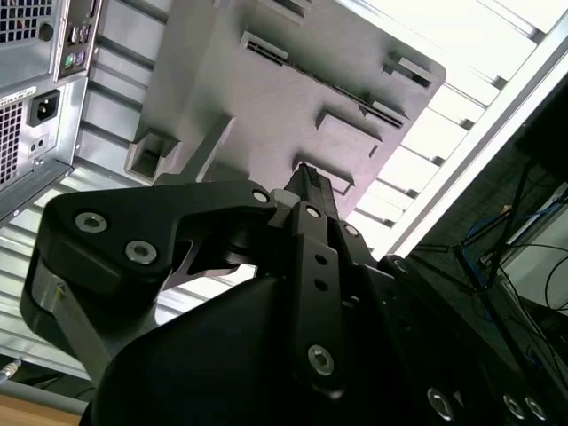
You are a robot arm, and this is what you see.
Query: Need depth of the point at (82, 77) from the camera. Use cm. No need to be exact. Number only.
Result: 29
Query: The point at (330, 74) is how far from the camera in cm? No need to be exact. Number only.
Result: 29
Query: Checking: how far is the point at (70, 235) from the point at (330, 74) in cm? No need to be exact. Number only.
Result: 26
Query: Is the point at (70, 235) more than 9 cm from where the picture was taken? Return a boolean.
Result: false
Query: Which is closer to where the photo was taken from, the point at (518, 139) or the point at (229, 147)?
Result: point at (229, 147)
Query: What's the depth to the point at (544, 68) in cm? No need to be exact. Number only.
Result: 28
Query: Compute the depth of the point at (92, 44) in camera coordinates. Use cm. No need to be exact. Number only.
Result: 28
